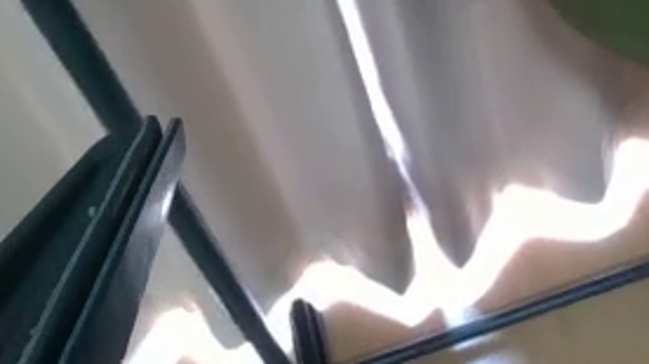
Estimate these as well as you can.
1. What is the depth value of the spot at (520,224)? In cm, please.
92.4 cm
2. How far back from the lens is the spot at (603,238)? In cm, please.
89.3 cm
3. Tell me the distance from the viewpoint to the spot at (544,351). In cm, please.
83.3 cm
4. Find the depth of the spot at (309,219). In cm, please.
85.9 cm
